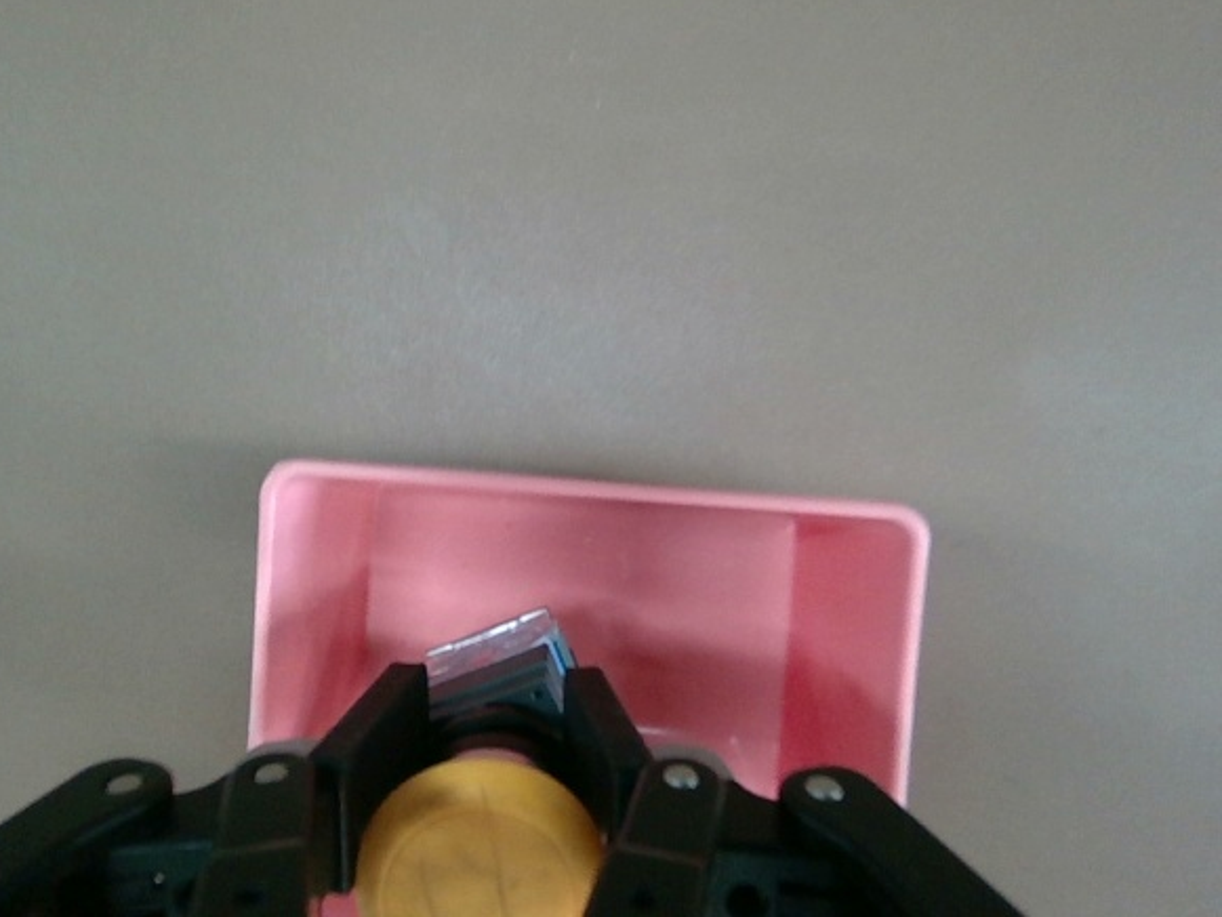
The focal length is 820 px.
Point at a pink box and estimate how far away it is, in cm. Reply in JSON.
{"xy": [747, 621], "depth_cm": 24.2}
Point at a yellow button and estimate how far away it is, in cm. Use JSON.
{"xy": [480, 838], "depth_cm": 11.5}
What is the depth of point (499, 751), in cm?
13.3
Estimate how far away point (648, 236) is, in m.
0.24
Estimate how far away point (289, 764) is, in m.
0.12
